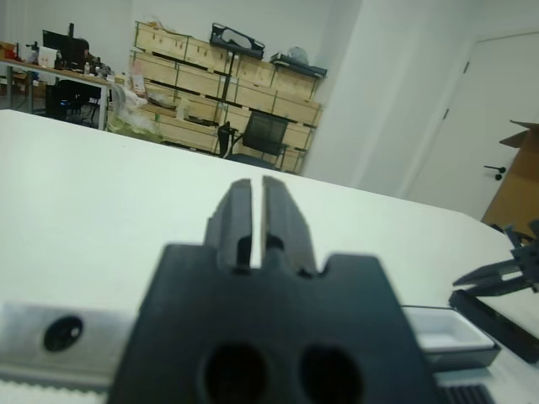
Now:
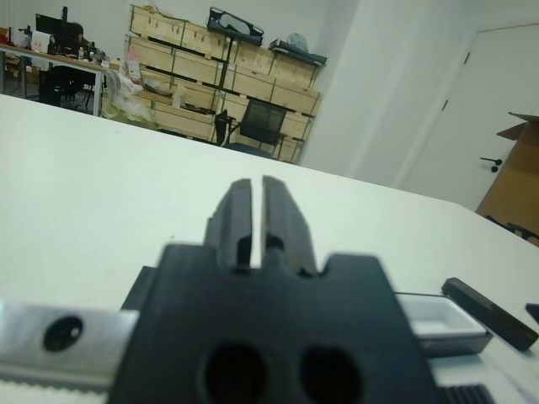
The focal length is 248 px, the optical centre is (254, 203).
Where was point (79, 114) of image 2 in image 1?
[83, 128]
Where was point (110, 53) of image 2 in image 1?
[115, 68]
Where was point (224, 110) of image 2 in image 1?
[227, 122]
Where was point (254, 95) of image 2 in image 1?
[256, 107]
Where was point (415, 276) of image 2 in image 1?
[421, 287]
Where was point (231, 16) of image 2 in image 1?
[232, 31]
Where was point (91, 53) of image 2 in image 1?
[97, 68]
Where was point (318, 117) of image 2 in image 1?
[320, 127]
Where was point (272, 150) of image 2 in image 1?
[274, 160]
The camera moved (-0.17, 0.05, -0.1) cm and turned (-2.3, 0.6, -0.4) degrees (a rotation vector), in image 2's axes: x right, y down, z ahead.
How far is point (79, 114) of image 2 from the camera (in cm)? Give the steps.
In image 1: (83, 128)
Lens distortion: small
Corrected for the turn = (83, 128) rotated by (2.3, -0.6, 0.4) degrees = (77, 115)
Shift in x = 77 - 79 = -2 px, too small to triangulate
Depth by eye ≈ 59.0 cm
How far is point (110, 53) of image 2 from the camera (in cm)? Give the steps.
In image 1: (115, 68)
Lens distortion: small
Corrected for the turn = (115, 68) rotated by (2.3, -0.6, 0.4) degrees = (109, 53)
Shift in x = 109 - 110 = -1 px, too small to triangulate
Depth by eye ≈ 299.5 cm
